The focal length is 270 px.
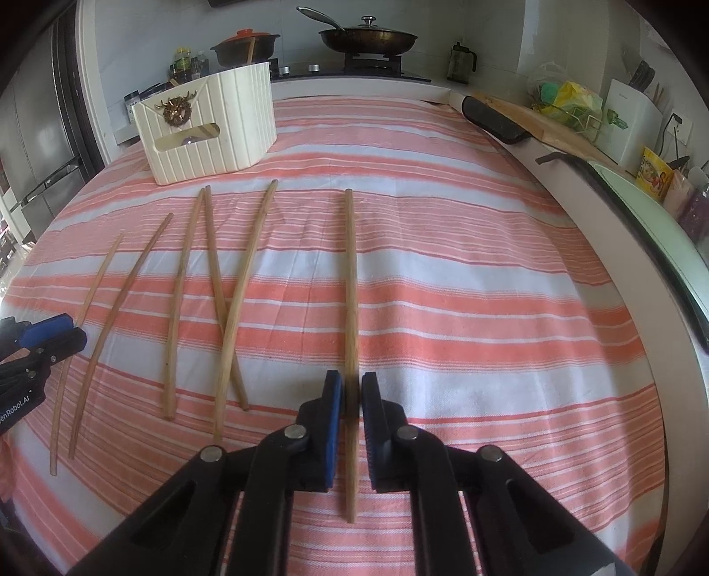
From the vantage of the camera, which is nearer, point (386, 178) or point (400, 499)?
point (400, 499)

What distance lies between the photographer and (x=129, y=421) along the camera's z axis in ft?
0.35

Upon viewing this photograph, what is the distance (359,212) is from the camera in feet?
0.69

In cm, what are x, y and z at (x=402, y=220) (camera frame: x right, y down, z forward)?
(4.2, -6.7, 20.5)

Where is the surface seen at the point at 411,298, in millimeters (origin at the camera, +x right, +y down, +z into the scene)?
(36, -5, 156)

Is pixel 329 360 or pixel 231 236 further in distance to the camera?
pixel 231 236

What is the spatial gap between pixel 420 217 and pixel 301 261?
0.338 ft

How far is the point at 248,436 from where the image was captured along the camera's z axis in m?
0.11

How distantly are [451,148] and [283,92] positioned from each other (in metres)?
0.48

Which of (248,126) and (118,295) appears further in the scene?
(248,126)

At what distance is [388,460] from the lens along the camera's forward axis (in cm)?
7.0

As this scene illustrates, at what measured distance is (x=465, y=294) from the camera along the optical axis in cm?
16.0

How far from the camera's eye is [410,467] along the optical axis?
0.222 feet

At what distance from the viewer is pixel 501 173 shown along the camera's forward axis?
281 mm

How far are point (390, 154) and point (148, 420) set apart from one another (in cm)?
33.3

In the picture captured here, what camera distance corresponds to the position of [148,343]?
0.14 meters

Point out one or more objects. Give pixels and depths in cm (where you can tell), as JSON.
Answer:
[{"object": "black pot", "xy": [246, 44]}, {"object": "frying pan", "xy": [367, 37]}, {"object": "cutting board", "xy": [531, 118], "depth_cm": 27.5}]

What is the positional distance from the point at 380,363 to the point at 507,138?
39.0cm
